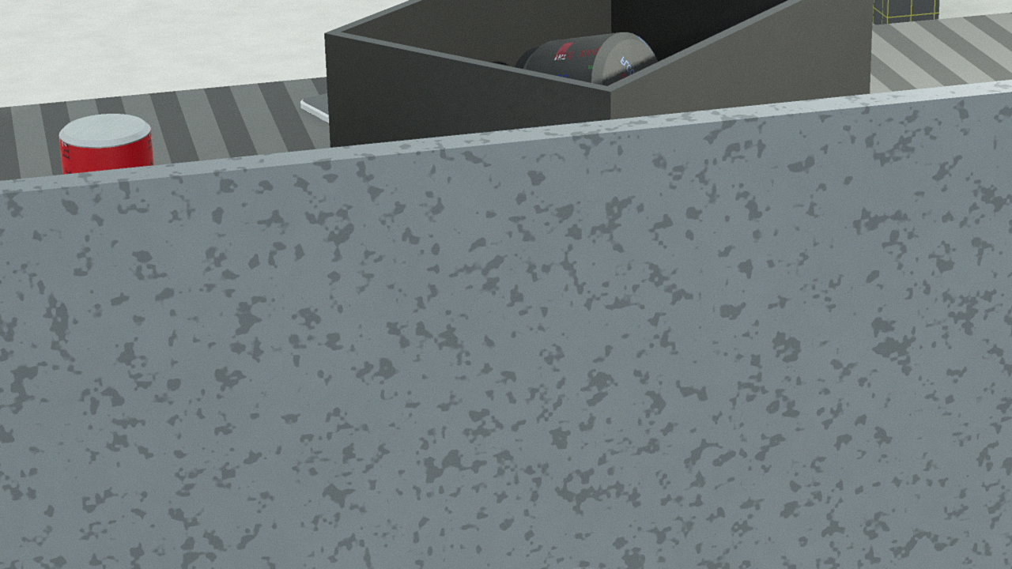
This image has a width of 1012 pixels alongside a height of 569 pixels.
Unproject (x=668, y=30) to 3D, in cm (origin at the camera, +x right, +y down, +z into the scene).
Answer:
(14.0, -21.9, 210.4)

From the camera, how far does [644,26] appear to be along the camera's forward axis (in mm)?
2117

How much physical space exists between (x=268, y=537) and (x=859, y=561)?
36.2cm

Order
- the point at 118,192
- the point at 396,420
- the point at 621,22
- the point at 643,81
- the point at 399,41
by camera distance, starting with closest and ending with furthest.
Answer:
the point at 118,192 < the point at 396,420 < the point at 643,81 < the point at 399,41 < the point at 621,22

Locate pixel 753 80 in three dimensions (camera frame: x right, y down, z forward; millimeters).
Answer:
(187, -155, 1850)

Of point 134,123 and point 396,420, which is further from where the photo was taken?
point 134,123

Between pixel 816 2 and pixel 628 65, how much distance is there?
15.4 cm

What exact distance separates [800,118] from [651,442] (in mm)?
208

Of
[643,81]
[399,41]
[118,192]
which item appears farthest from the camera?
[399,41]

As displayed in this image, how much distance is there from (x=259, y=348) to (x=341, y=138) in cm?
54.7

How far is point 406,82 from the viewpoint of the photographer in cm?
180.2

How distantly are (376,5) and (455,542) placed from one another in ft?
11.436

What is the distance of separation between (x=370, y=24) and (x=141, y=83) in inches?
102.07

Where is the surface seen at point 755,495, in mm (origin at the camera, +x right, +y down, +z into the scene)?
(147, 125, 1442)

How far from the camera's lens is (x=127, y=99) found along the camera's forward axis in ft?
7.860

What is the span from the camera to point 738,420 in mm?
1420

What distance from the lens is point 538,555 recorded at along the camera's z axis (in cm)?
142.3

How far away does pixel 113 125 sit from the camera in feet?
6.524

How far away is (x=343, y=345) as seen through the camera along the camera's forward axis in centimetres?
134.4

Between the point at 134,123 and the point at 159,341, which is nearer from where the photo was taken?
the point at 159,341

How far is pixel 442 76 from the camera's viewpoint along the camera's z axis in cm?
177.9

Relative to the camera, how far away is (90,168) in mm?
1961
